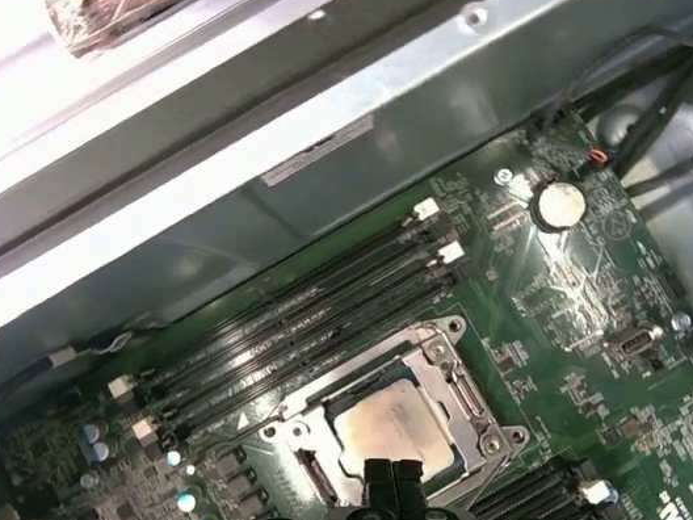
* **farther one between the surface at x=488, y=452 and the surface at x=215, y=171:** The surface at x=488, y=452
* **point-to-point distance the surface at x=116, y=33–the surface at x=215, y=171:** 23 cm
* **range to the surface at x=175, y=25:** 27 cm
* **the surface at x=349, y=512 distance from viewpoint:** 12 cm
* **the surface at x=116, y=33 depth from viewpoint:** 27 cm
